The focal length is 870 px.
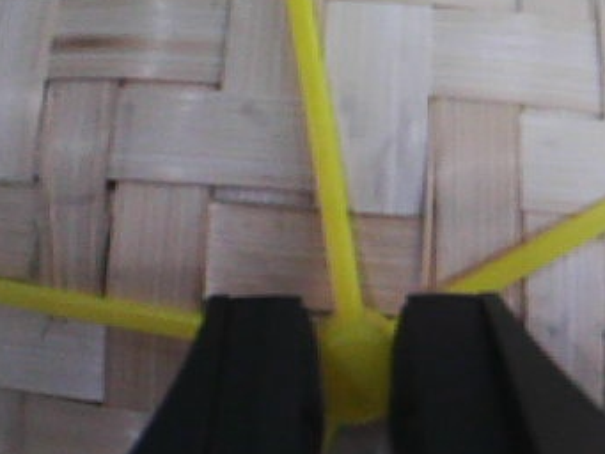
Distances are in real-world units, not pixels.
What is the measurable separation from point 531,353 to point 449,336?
0.012 metres

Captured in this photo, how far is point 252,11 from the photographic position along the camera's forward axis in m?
0.142

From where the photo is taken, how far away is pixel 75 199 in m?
0.148

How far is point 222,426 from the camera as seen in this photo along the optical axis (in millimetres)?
91

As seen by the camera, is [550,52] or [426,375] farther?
[550,52]

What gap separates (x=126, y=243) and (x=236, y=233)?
0.019m

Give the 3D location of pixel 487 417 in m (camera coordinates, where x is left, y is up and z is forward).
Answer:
(-0.019, -0.020, 0.094)

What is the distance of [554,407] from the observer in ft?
0.287

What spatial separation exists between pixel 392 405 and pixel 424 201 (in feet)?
0.137

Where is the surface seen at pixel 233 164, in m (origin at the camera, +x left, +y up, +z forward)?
(0.011, 0.010, 0.141)

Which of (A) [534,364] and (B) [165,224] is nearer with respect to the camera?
(A) [534,364]

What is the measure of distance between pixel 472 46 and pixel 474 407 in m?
0.065

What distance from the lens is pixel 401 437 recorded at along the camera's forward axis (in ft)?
0.315

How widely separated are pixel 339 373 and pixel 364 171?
0.031 metres

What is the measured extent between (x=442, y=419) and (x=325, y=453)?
0.049m

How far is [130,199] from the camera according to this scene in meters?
0.145

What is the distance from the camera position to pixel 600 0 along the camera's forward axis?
0.460ft

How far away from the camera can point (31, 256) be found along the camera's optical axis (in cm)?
15.1

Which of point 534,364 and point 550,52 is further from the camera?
point 550,52

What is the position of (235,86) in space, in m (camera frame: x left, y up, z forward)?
(0.011, 0.023, 0.141)

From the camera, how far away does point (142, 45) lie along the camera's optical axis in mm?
145
